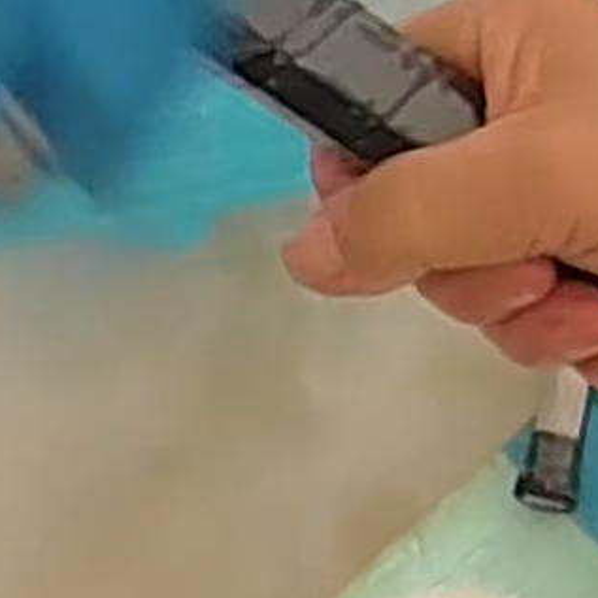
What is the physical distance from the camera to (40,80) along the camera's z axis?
25.2cm

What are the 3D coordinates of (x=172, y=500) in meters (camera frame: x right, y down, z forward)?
(-0.064, 0.102, 0.771)

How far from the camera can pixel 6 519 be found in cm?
79.1

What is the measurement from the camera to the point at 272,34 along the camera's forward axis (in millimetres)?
268

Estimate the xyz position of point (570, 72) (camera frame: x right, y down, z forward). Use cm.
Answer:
(5.0, -4.2, 26.8)

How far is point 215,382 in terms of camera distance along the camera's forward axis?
775mm

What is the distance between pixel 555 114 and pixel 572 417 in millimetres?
485

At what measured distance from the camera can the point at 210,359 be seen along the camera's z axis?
778 millimetres

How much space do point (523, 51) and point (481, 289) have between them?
4.5cm

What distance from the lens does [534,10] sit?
0.28 metres

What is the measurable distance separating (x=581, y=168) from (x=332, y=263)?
4.9cm

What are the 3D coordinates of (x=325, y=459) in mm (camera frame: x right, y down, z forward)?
(14, 80, 756)

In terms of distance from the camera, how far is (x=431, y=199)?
26.1 cm

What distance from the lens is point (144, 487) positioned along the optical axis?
2.547 ft

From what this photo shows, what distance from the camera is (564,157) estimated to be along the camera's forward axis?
25.7 cm
